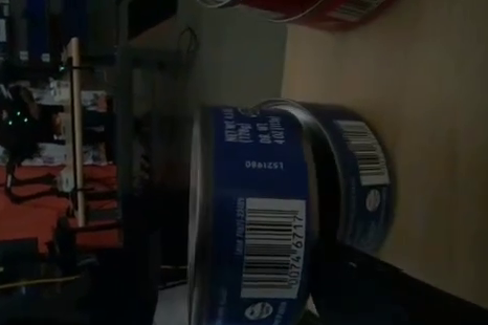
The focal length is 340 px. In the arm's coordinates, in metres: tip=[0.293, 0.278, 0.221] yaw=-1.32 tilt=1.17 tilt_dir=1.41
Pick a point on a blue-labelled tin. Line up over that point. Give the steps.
Blue-labelled tin: pixel (254, 207)
Going straight down, the gripper lands at: (375, 234)
Offset right in the picture ≈ 0.017 m, after correcting for the viewing angle (in raw pixels, the point is left of the landing spot)
Offset up in the picture ≈ 0.012 m
Picture right, in the arm's axes = (cos(yaw), sin(yaw)) = (cos(-1.32), sin(-1.32)) = (0.248, -0.969)
Picture up, in the arm's axes = (-sin(yaw), cos(yaw)) = (0.969, 0.248)
Move = offset right · picture right + offset up · picture up = 0.017 · (0.248, -0.969) + 0.012 · (0.969, 0.248) = (0.016, -0.013) m
Goal = tip + move = (0.293, 0.278) + (0.016, -0.013) = (0.309, 0.265) m
Length of the move = √(0.016² + (-0.013)²) = 0.021 m
Lined up before the move (within 0.02 m)? 0.021 ≥ 0.02, so no
